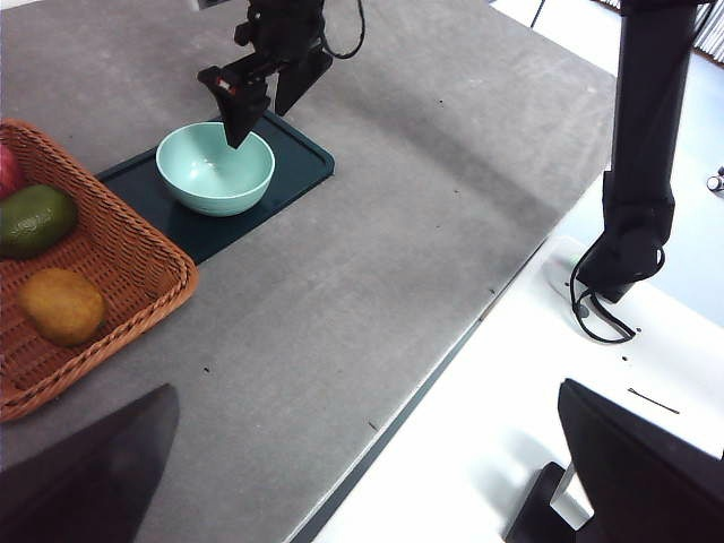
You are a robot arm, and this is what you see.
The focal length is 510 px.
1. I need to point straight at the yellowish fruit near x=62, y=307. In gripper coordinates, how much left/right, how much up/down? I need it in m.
left by 0.251 meters; down by 0.102 meters
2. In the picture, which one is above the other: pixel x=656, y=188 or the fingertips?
pixel x=656, y=188
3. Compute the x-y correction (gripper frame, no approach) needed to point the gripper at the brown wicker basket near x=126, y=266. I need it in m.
left by 0.235 meters; down by 0.097 meters
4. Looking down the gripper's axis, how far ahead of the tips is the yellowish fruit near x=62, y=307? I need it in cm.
27.8 centimeters
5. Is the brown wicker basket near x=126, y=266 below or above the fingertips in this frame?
above
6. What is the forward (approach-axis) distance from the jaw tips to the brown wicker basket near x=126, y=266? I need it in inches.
14.2 inches
